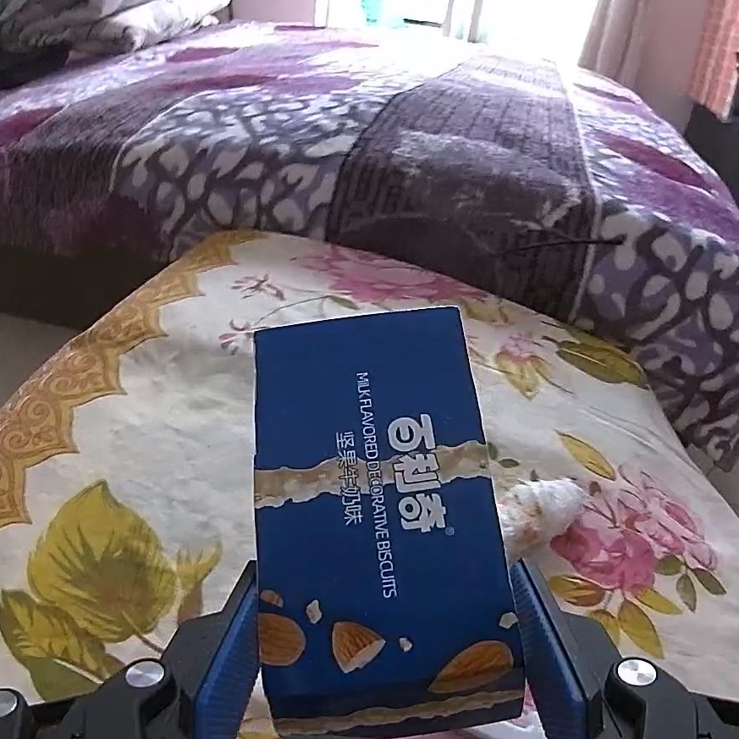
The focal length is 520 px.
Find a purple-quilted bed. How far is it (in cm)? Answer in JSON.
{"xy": [403, 155], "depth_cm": 47.7}
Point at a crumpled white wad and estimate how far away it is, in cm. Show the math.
Location: (542, 507)
Edges: (522, 481), (556, 536)
Span in the image = √((556 - 522)² + (536 - 481)²) = 65 px
Real span ≈ 3.9 cm
Depth = focal length · real span / span in the image = 520 · 3.9 / 65 = 31.2 cm
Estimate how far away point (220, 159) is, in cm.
48.9
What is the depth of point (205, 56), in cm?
91.4
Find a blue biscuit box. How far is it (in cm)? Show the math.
Location: (372, 510)
Edges: (254, 540), (497, 512)
Span in the image = √((497 - 254)² + (540 - 512)²) = 245 px
Real span ≈ 5.3 cm
Depth = focal length · real span / span in the image = 520 · 5.3 / 245 = 11.2 cm
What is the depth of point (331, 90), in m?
0.614
